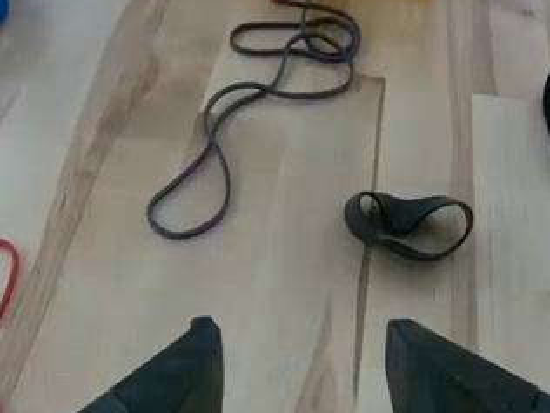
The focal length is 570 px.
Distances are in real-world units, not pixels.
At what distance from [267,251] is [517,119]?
0.15 meters

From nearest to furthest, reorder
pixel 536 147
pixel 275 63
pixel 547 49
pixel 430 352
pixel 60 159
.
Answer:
pixel 430 352, pixel 60 159, pixel 536 147, pixel 275 63, pixel 547 49

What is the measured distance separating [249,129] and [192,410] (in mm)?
204

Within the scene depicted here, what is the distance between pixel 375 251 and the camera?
0.23 meters

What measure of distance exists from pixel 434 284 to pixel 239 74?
142 millimetres

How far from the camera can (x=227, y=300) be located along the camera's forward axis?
21.5cm

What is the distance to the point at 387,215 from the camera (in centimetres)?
23.7

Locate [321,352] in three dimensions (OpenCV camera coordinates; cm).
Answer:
(1.7, 5.4, 20.5)

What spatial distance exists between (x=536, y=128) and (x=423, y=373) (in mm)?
230

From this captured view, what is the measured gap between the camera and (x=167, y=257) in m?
0.22

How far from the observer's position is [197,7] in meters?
0.32

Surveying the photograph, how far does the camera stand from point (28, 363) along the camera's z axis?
194mm

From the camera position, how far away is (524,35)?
1.056 ft

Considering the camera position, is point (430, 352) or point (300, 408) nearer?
point (430, 352)

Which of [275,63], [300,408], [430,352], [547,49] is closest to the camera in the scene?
[430,352]

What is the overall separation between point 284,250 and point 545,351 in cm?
10.6

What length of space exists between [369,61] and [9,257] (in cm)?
19.9

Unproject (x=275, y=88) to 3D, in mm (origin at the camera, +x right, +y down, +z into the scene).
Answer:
(0, -58, 285)

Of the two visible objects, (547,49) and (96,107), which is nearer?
(96,107)

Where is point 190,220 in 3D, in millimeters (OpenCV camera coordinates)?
(-35, 6, 235)

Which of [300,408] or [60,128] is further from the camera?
[60,128]

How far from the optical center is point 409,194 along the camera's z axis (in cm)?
25.1

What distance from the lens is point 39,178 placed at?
0.795ft
